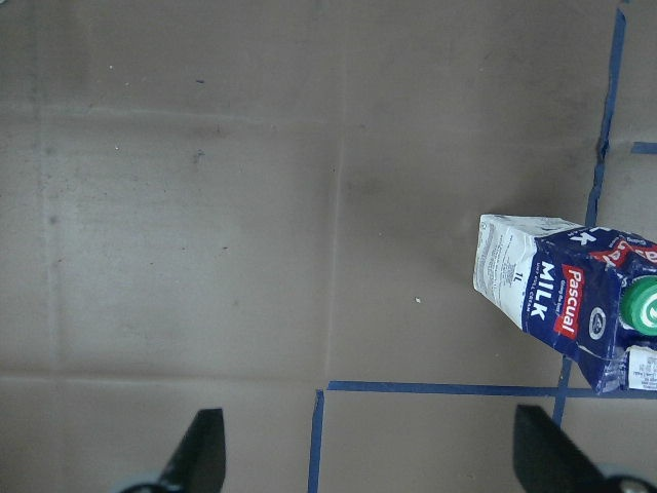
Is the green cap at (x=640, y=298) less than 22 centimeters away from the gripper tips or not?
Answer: Yes.
